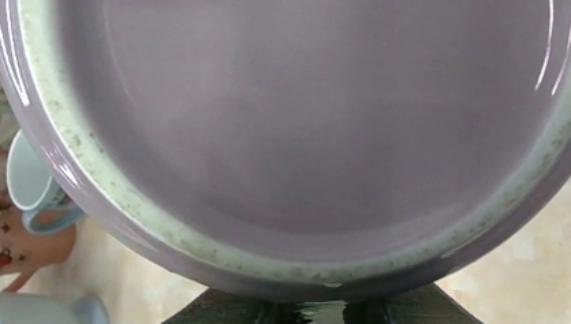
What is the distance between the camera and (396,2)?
69mm

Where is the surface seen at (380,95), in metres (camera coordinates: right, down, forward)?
(0.012, -0.008, 0.072)

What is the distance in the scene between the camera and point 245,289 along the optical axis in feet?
0.296

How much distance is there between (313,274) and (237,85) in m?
0.026

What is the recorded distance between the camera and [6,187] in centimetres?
59.9

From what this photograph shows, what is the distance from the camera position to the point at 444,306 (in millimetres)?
86

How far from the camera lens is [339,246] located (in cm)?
7.7

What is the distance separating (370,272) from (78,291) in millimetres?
533

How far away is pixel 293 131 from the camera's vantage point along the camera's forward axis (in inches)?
2.93

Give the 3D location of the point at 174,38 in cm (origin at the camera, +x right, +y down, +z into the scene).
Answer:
(-1.3, -1.5, 7.4)

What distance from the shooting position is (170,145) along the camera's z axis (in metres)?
0.076

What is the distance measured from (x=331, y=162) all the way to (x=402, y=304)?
27 mm

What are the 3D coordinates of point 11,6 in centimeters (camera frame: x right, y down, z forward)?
(-3.2, -1.8, 7.3)

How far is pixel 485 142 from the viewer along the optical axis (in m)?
0.073

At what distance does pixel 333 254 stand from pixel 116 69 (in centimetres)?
3.6

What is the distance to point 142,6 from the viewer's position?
7.3cm

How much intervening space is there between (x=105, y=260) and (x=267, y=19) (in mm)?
506

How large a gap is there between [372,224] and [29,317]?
464 millimetres
